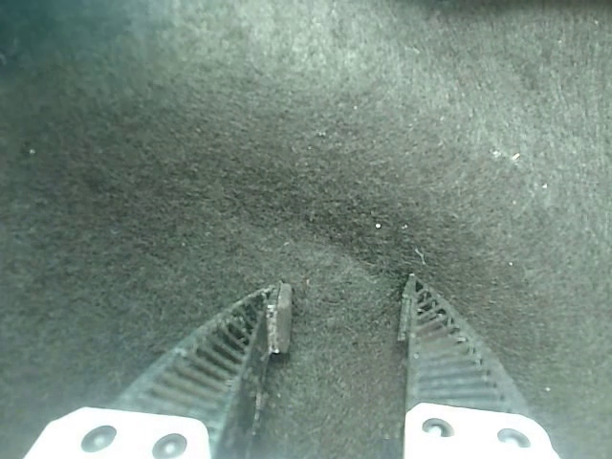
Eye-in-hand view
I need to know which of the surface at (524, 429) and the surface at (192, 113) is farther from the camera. The surface at (192, 113) is the farther one.
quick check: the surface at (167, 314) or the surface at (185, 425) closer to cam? The surface at (185, 425) is nearer.
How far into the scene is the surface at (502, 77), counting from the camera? 147 mm from the camera.
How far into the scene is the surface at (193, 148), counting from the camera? The surface at (193, 148) sits about 142 mm away.
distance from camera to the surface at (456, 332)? 117 mm or so.
